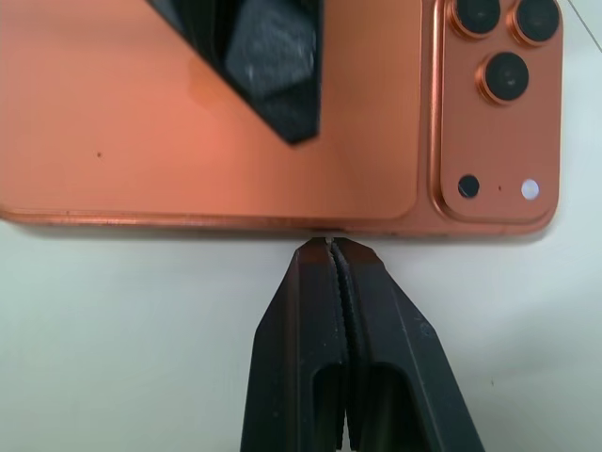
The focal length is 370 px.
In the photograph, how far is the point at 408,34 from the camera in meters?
0.105

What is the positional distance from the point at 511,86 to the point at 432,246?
0.053 m

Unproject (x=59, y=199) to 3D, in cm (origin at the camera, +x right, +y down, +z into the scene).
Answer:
(-5.4, -0.6, 8.4)

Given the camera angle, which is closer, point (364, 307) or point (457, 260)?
point (364, 307)

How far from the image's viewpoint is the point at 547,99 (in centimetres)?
11.5

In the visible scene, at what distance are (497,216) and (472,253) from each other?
0.014 metres

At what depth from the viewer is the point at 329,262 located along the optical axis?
77 millimetres

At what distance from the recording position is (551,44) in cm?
11.6

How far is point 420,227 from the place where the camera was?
10.5cm

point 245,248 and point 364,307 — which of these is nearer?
point 364,307

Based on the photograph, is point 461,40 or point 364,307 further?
point 461,40

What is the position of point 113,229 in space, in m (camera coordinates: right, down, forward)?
(-0.046, 0.001, 0.092)

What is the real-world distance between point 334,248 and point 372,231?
0.023 meters

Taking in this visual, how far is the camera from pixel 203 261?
0.308 feet

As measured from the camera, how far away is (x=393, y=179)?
3.95 inches

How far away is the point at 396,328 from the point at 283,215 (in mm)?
39

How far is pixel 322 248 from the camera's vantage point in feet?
0.263

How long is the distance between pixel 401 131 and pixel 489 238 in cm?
4.7

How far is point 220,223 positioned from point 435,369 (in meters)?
0.056

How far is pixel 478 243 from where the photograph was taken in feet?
0.382

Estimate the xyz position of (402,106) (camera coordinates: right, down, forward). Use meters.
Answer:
(0.029, -0.033, 0.103)
